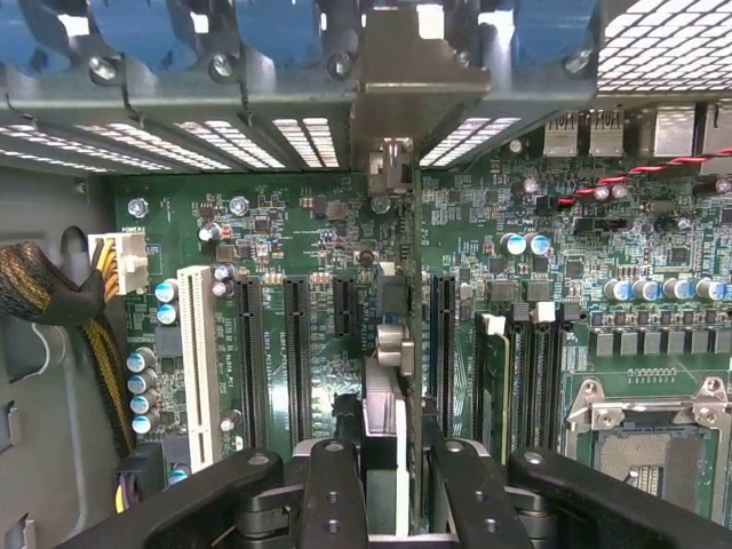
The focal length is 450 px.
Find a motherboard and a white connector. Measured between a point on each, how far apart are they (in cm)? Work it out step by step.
Motherboard: pixel (567, 303), depth ≈ 17.8 cm
White connector: pixel (130, 246), depth ≈ 17.4 cm
Gap in the image plane ≈ 17.3 cm
Depth gap = 17.8 - 17.4 = 0.4 cm
Straight-line distance = √(gap in the image plane² + depth gap²) = √(17.3² + 0.4²) = 17.3 cm
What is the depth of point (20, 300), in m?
0.122
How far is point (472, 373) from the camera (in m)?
0.198
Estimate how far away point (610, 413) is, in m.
0.196
